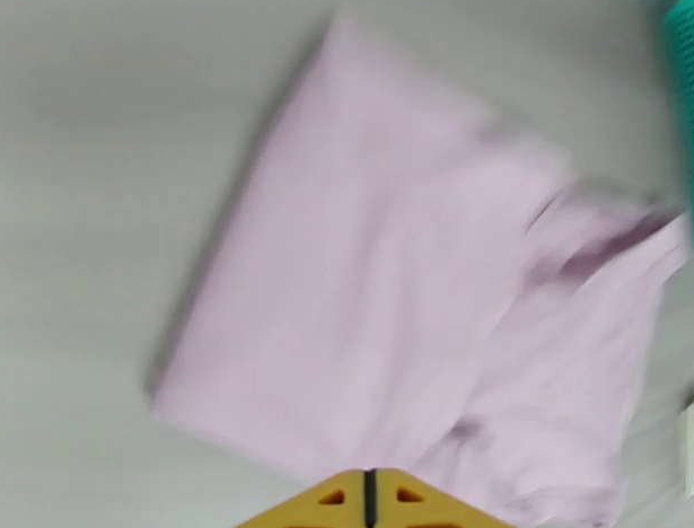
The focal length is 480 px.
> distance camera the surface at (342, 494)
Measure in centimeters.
roughly 7.8 centimeters
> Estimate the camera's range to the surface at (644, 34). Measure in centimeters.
roughly 40.0 centimeters
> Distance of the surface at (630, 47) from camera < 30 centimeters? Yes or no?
no
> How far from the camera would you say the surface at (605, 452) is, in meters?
roughly 0.339 meters
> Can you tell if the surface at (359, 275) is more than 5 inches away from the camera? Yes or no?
yes
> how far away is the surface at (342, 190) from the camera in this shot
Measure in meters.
roughly 0.252 meters
